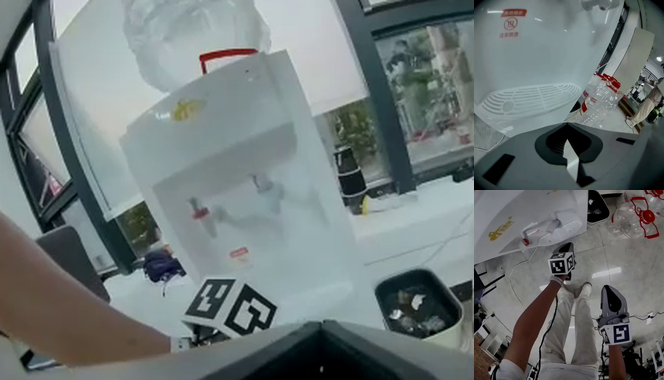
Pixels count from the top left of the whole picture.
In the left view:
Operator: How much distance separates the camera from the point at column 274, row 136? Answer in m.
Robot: Around 0.308 meters.
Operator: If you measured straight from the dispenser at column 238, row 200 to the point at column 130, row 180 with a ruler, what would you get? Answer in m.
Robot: Around 1.194 meters.
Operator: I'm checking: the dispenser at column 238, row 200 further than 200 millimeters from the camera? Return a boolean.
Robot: True
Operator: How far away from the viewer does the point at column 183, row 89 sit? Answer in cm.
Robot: Around 32.6 centimeters.
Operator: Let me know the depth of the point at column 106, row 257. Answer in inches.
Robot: Around 68.7 inches.
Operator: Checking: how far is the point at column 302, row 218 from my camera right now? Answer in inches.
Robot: Around 13.6 inches.
